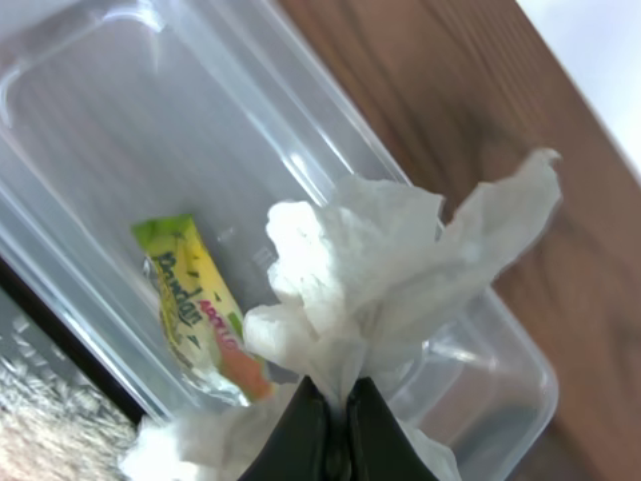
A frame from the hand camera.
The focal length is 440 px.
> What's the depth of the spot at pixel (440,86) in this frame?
31.0cm
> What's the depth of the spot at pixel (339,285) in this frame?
10.3cm
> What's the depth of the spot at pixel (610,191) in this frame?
33.9cm
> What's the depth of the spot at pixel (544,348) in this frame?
31.4cm
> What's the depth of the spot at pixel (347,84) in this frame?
29.3cm
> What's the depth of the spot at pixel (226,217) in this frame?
26.3cm
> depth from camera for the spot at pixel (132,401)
24.3cm
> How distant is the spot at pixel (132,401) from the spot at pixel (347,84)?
23.6cm
